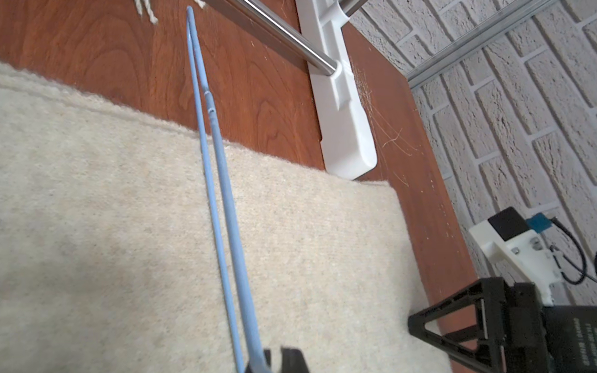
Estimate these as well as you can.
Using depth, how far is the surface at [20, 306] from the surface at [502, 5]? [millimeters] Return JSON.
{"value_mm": 848}
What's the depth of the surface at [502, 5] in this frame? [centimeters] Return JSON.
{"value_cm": 67.1}
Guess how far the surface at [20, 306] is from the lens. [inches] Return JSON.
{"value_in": 4.4}
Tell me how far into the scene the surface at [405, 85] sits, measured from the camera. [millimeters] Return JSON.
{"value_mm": 700}
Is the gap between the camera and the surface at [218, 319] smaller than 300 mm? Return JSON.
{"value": true}
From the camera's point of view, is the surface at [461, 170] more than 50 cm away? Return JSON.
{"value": true}
